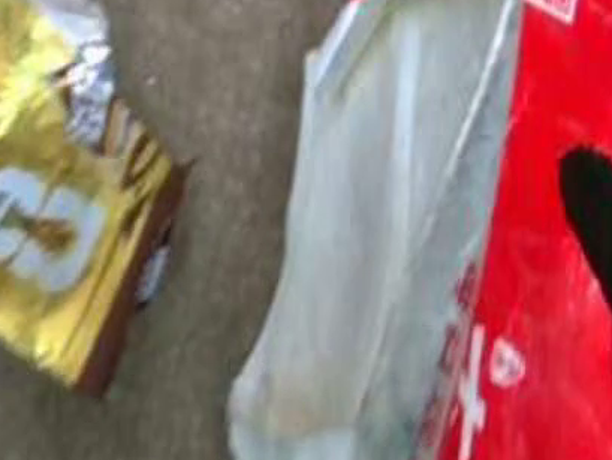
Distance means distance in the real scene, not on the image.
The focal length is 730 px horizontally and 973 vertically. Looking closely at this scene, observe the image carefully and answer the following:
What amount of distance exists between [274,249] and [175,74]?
46 mm

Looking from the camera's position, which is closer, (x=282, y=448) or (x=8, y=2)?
(x=282, y=448)

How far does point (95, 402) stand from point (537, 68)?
4.96 inches

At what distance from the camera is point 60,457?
18.1cm

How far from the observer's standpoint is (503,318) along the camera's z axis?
0.172 metres

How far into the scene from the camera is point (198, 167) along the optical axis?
0.195m

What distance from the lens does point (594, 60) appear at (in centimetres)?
18.6

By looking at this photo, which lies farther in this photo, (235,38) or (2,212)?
(235,38)

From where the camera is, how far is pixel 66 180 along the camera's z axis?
17.9 centimetres

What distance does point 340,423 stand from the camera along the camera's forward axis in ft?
0.512

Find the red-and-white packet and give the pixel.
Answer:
(461, 289)

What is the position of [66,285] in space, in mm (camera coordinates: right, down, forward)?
(-60, 10, 178)

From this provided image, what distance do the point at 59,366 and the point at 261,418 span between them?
0.053 metres

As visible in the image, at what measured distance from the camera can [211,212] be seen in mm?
193

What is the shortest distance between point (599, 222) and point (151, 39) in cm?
12.3

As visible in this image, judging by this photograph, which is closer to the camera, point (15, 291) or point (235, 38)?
point (15, 291)

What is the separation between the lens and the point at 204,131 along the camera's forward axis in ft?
0.644

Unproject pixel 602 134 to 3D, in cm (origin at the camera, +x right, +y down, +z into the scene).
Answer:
(7.0, -1.8, 18.5)
